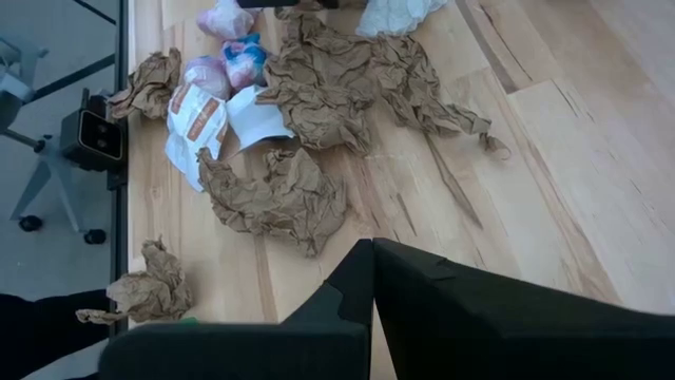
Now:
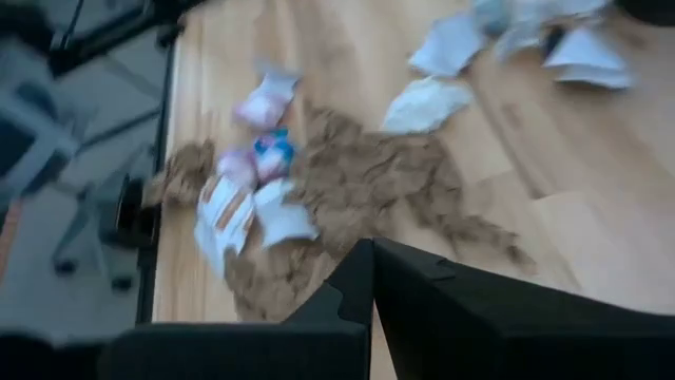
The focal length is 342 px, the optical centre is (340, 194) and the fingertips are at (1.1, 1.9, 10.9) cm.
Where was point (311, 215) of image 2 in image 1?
[287, 116]
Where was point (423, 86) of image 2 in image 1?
out of view
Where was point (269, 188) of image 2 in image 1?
[242, 94]
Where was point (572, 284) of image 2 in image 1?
[540, 166]
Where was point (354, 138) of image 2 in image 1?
[329, 42]
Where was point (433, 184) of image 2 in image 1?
[410, 77]
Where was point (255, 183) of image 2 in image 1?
[227, 91]
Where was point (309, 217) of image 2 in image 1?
[285, 119]
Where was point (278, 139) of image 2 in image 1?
[249, 45]
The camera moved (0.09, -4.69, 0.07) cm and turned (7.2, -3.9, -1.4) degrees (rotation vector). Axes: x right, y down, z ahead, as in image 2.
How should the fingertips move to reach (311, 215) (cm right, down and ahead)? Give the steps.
Same point in image 1: (287, 116)
Lens distortion: small
Without the rotation = (287, 116) rotated by (-7.2, 3.9, 1.4) degrees = (313, 160)
Disparity in y = 160 - 215 = -55 px
Pixels from centre = 160 - 194 = -34 px
Depth = (focal length * move down - pixels from centre * move ahead) / disparity = (342 * (-4.69) - (-34) * 0.07) / (-55) = (-1603.98 - (-2.38)) / (-55) = -1601.6 / (-55) = 29.1 cm
Right of the camera = (x - centre x) * depth / focal length = (311 - 340) * 29.1 / 342 = -2.5 cm
Down from the camera = (y - centre y) * depth / focal length = (215 - 194) * 29.1 / 342 = 1.8 cm
From the fingertips = (right, down, depth) - fingertips = (-2.5, 1.8, 29.1) - (1.1, 1.9, 10.9) = (-3.6, -0.1, 18.2) cm
Would the fingertips close on that exact spot? no
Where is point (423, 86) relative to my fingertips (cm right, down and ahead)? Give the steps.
Same point in image 1: out of view, so can't triangulate
Estimated depth ~ 31.6 cm
Right of the camera = (x - centre x) * depth / focal length = (423 - 340) * 31.6 / 342 = 7.7 cm
Down from the camera = (y - centre y) * depth / focal length = (86 - 194) * 31.6 / 342 = -10.0 cm
From the fingertips = (right, down, depth) - fingertips = (7.7, -10.0, 31.6) - (1.1, 1.9, 10.9) = (6.6, -11.9, 20.7) cm
Would the fingertips close on that exact spot? no
